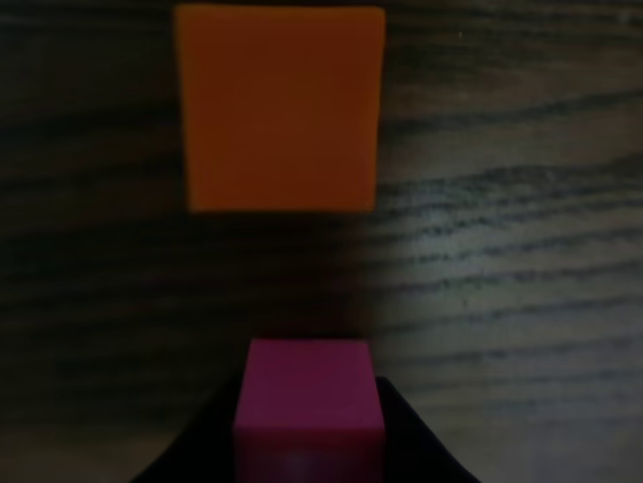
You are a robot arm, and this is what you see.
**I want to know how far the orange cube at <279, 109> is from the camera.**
2.2 inches.

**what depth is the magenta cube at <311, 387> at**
Looks like 3.2 inches.

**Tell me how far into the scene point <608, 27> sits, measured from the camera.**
Somewhere near 3.2 inches.

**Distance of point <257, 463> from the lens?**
2.9 inches or so.

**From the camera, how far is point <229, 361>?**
Approximately 3.8 inches.

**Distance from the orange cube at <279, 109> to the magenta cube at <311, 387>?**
Just about 2.0 inches.

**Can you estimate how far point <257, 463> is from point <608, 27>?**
Roughly 3.9 inches.

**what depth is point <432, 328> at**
Somewhere near 3.9 inches.

